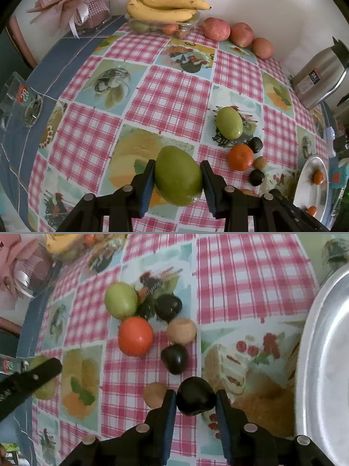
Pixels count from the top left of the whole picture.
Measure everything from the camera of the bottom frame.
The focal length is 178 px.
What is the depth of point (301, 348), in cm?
10.0
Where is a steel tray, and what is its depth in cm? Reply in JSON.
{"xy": [310, 359], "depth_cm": 9.9}
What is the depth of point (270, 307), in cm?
14.4
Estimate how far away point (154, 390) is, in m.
0.143
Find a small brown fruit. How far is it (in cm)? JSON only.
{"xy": [154, 394], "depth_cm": 14.1}
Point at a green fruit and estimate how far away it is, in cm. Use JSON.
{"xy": [121, 301], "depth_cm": 17.0}
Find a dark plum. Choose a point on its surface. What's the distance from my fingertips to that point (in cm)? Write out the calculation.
Where the fingertips would meet: pixel (195, 398), depth ≈ 12.9 cm
Dark plum: pixel (195, 396), depth ≈ 11.5 cm
Forward = object depth - fingertip depth = 11.5 - 12.9 = -1.4 cm
Right of the fingertips ≈ 0.0 cm
Down from the fingertips ≈ -0.6 cm
Straight-line distance = sqrt(forward^2 + right^2 + down^2) = sqrt((-1.4)^2 + 0.0^2 + (-0.6)^2) = 1.5 cm
